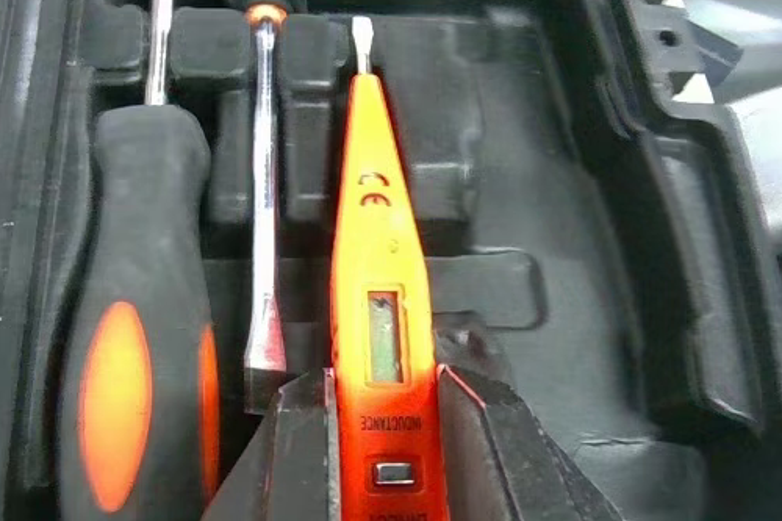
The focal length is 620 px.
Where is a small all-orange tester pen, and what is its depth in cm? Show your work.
Pixel: (379, 340)
Edge pixels: (331, 324), (430, 320)
Apparent size = sqrt((430 - 331)**2 + (324 - 320)**2) = 99 px
Actual size ~ 1.6 cm
Depth = focal length * actual size / apparent size = 620 * 1.6 / 99 = 10.0 cm
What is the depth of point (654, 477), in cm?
12.3
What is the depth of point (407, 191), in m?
0.13
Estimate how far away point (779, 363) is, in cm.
11.3
